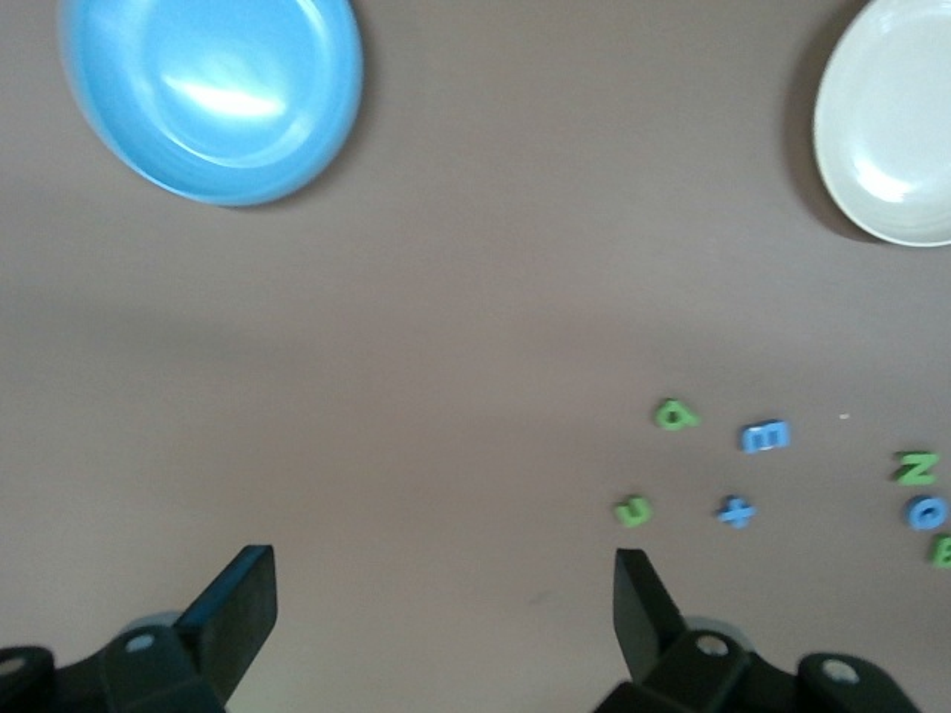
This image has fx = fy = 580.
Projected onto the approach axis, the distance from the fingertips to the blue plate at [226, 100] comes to 28.1 cm.
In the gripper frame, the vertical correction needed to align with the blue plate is 23.3 cm up.
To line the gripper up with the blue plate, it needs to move 17.8 cm to the left.
